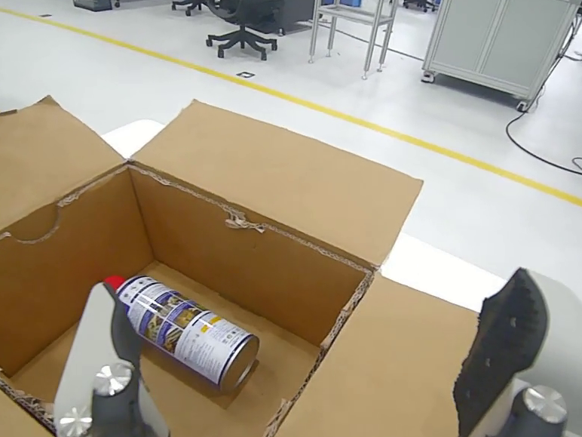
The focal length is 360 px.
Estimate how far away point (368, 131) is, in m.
2.393
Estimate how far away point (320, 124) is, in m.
2.419
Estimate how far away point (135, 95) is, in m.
2.449
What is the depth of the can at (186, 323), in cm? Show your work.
Actual size ~ 5.8 cm
Opposite edges: (167, 355), (198, 305)
Apparent size = sqrt((198 - 167)**2 + (355 - 305)**2) = 59 px
Distance = focal length * actual size / apparent size = 360 * 5.8 / 59 = 35.4 cm
